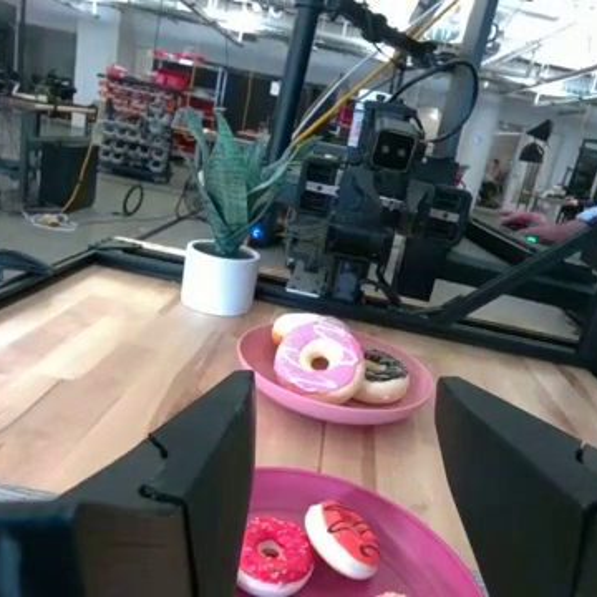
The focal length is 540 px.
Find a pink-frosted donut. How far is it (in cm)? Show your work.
Position in the image: (320, 365)
Endpoints: (280, 346), (363, 373)
Size in the image = sqrt((363 - 280)**2 + (373 - 346)**2) = 87 px
True size ~ 7.7 cm
Distance from the camera = focal length * true size / size in the image = 540 * 7.7 / 87 = 47.8 cm
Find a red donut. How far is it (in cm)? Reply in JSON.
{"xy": [276, 566], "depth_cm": 27.4}
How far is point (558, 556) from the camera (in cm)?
6.7
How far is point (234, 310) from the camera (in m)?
0.614
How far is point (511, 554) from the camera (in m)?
0.078
